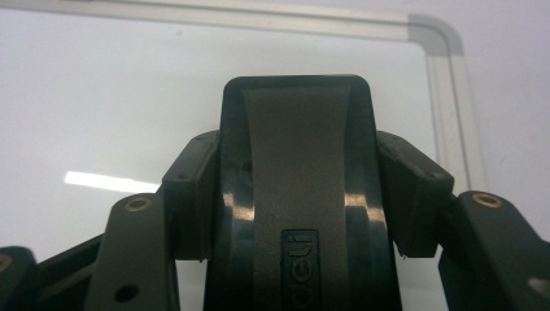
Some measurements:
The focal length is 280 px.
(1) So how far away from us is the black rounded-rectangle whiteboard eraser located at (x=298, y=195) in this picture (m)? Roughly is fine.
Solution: 0.08 meters.
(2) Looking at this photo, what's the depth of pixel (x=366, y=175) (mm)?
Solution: 81 millimeters.
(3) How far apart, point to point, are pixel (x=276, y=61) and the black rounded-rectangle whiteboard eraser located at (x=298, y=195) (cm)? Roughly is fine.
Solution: 8 centimeters.
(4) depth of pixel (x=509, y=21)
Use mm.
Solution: 159 millimeters.
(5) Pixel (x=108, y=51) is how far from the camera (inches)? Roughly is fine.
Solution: 6 inches.
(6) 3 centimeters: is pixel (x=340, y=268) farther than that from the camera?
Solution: Yes.
